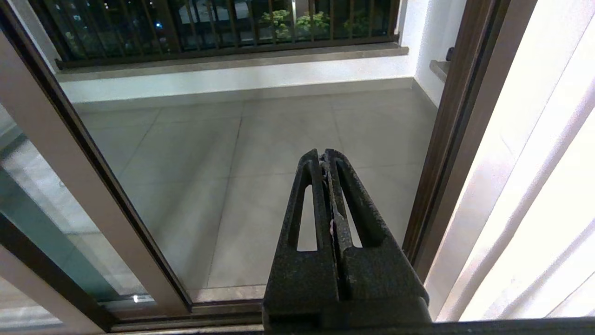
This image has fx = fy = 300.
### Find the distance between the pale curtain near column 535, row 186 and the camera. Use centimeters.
34.5 cm

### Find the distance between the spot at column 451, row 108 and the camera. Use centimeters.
45.4 cm

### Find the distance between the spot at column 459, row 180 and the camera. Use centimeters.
46.5 cm

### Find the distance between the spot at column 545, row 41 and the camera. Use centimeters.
29.9 cm

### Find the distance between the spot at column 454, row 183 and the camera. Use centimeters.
47.6 cm

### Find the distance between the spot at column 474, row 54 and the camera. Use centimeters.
38.5 cm

